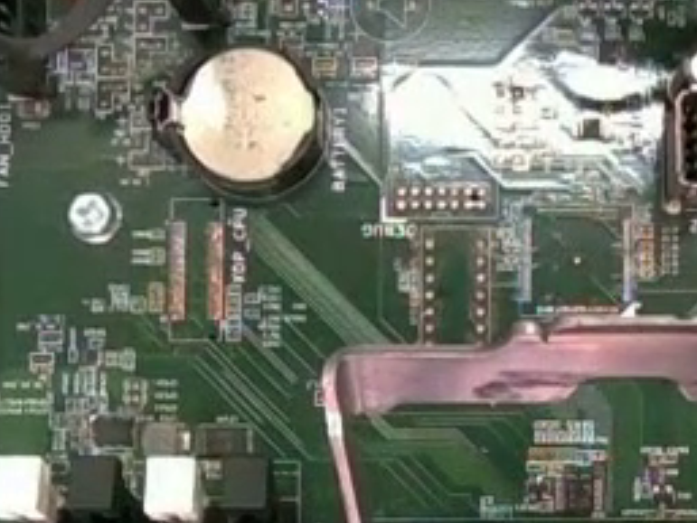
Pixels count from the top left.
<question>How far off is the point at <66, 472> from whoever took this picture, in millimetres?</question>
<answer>161 millimetres</answer>
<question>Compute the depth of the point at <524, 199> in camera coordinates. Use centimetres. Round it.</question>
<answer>16 centimetres</answer>
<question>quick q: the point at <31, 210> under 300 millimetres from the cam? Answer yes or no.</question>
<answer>yes</answer>
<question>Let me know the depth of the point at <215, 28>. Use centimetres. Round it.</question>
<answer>18 centimetres</answer>
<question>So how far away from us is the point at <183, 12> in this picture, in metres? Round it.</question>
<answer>0.17 metres</answer>
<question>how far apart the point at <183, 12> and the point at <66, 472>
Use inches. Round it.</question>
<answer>3 inches</answer>
